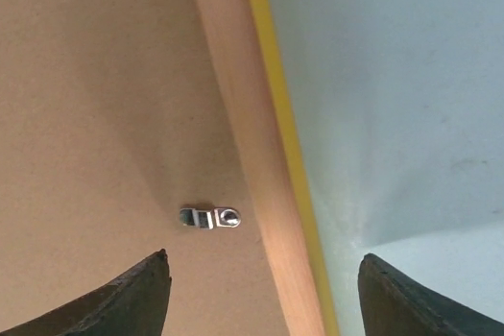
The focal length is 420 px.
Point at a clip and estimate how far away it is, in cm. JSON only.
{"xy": [208, 218], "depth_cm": 16.7}
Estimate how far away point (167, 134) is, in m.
0.154
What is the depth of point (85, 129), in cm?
16.1
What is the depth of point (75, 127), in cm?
16.1
